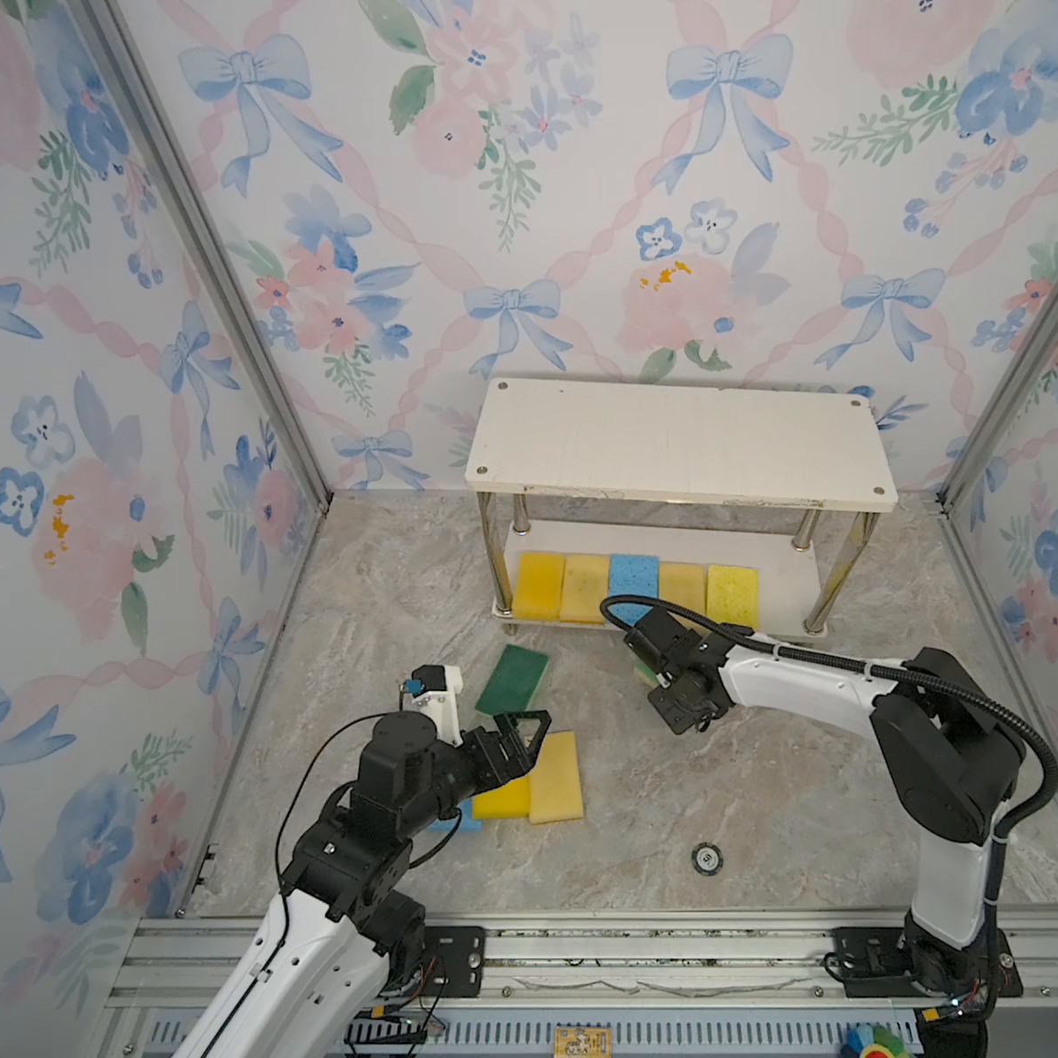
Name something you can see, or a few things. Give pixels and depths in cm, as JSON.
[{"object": "bright yellow sponge", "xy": [536, 586], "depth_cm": 98.1}, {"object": "dark green scouring sponge", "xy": [517, 672], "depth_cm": 98.0}, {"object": "aluminium base rail", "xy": [668, 985], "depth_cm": 74.4}, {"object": "poker chip", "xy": [705, 860], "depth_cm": 83.0}]
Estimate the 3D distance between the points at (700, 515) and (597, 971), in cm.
74.4
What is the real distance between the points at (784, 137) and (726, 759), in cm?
81.0
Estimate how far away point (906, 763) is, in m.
0.507
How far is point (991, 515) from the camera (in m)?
1.177
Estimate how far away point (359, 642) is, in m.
1.035
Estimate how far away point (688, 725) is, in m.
0.843
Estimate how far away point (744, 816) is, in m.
0.869
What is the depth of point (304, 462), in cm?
118.3
